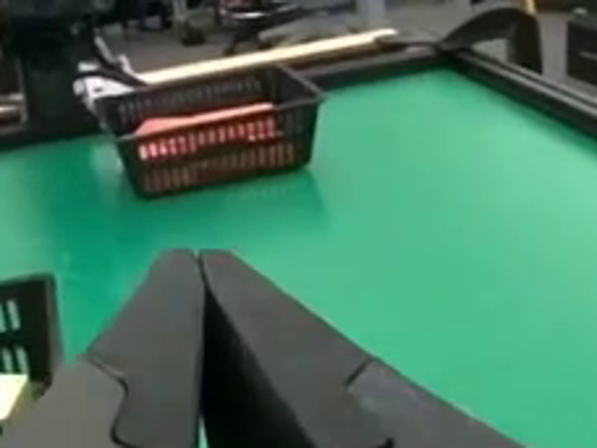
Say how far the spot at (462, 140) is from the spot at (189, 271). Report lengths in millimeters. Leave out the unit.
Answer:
565
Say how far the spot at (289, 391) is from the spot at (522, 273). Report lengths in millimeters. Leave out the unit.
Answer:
418
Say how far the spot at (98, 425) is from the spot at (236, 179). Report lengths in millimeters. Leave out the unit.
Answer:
545
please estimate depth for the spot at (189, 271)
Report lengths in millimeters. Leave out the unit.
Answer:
98
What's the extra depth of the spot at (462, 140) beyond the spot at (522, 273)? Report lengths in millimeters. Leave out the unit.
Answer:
171
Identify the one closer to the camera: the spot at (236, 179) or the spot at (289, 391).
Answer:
spot at (289, 391)
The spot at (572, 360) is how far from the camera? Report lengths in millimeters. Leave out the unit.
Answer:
405
